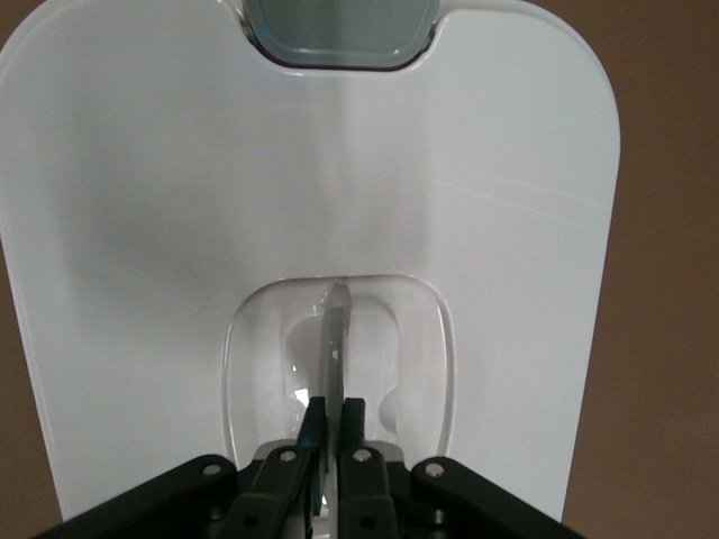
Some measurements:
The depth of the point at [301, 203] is 0.166 meters.
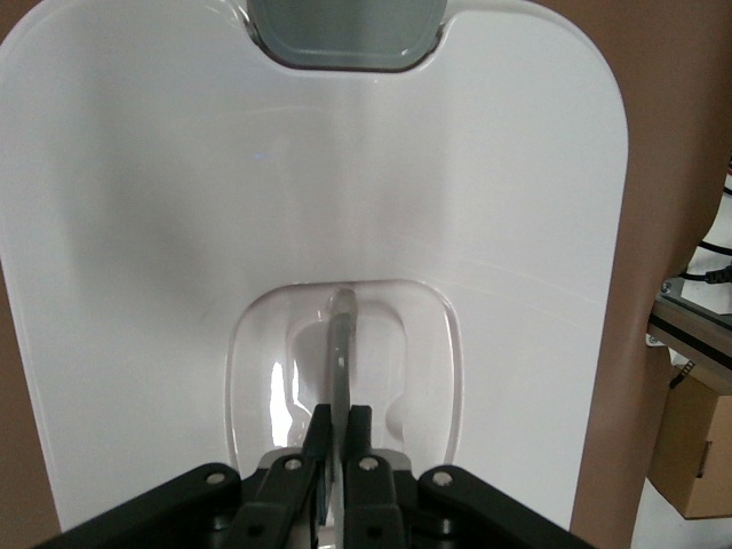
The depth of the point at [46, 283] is 0.156 meters.
